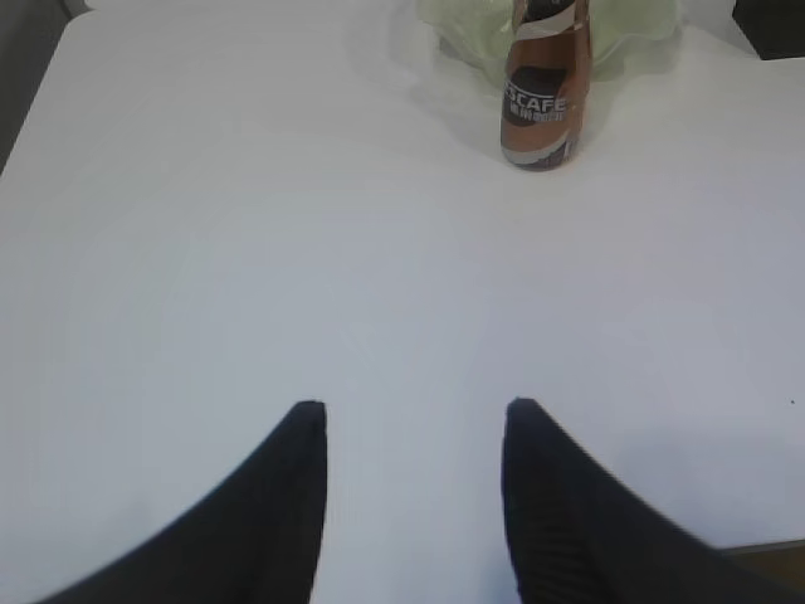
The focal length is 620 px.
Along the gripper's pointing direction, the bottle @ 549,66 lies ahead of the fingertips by 320 millimetres.
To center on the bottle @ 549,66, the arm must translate right.
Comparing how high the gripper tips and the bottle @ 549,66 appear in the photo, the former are lower.
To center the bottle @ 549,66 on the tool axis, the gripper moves 89 millimetres right and 58 millimetres up.
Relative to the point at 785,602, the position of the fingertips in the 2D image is higher.
